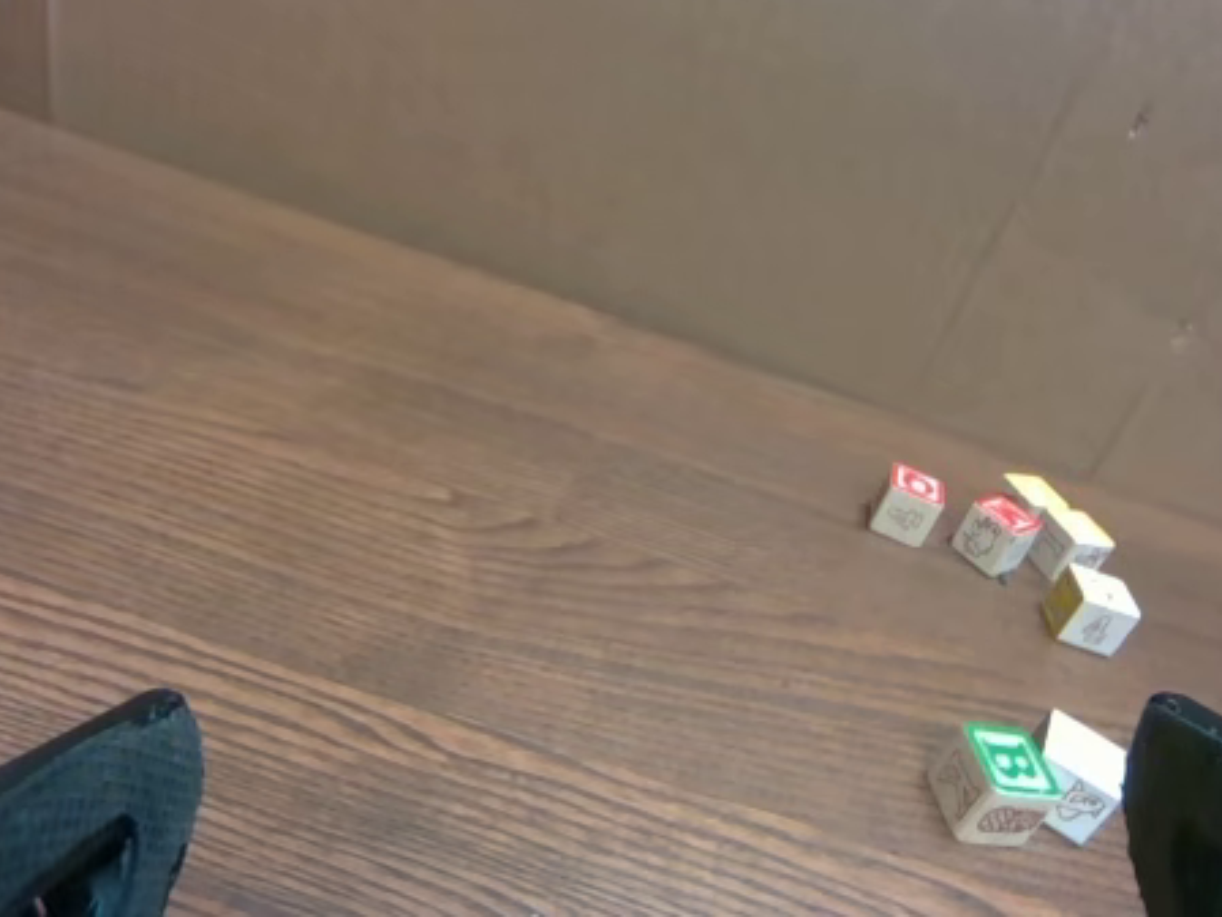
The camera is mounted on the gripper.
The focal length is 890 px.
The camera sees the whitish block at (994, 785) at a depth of thirty-one centimetres.
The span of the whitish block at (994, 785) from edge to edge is four centimetres.
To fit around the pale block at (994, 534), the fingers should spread four centimetres.
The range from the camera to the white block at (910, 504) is forty-seven centimetres.
